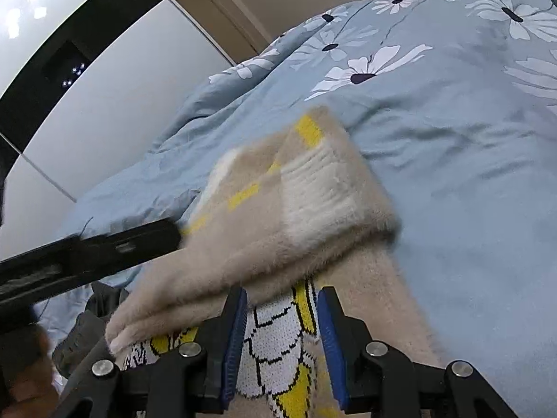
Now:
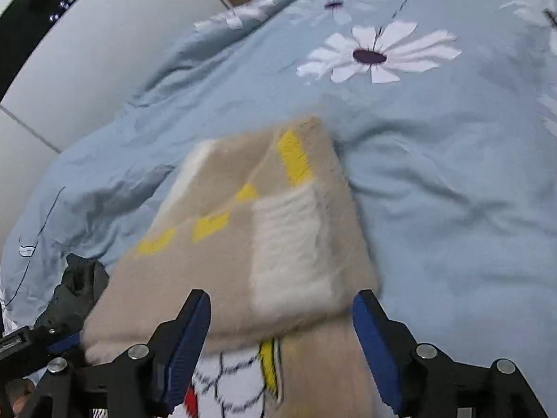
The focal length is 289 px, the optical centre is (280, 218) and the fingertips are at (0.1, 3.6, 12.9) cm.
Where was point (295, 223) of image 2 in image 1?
[317, 171]
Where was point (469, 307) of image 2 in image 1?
[475, 201]
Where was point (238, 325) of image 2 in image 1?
[272, 260]
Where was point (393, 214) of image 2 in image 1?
[397, 166]
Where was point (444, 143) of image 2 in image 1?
[427, 104]
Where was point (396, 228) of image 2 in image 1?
[402, 174]
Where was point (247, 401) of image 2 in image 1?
[284, 348]
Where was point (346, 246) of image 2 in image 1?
[364, 184]
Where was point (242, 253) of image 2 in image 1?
[273, 205]
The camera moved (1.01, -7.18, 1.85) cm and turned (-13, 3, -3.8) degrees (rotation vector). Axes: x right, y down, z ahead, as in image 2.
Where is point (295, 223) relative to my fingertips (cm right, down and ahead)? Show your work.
In image 1: (317, 171)
Lens distortion: small
Corrected for the turn = (317, 171) rotated by (13, -3, 3.8) degrees = (309, 103)
Parallax in y = 103 − 223 = -120 px
Pixels from centre = 103 − 218 = -115 px
Depth = (focal length × move down − pixels from centre × move ahead) / parallax = (289 × (-7.18) − (-115) × 1.85) / (-120) = (-2075.02 − (-212.75)) / (-120) = -1862.27 / (-120) = 15.5 cm
Right of the camera = (x − centre x) × depth / focal length = (295 − 280) × 15.5 / 289 = 0.8 cm
Down from the camera = (y − centre y) × depth / focal length = (223 − 218) × 15.5 / 289 = 0.3 cm
Offset = (right, down, depth) − fingertips = (0.8, 0.3, 15.5) − (0.1, 3.6, 12.9) = (0.7, -3.3, 2.6) cm
If I closed now, would that point be between the fingertips? no
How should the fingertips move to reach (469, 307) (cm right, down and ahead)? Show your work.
In image 1: (475, 201)
Lens distortion: too large to triangulate
Depth ≈ 11.0 cm
Right of the camera ≈ 8.9 cm
Down from the camera ≈ 4.2 cm
Offset = (right, down, depth) − fingertips = (8.9, 4.2, 11.0) − (0.1, 3.6, 12.9) = (8.8, 0.6, -1.9) cm
If I closed now, would that point be between the fingertips? no
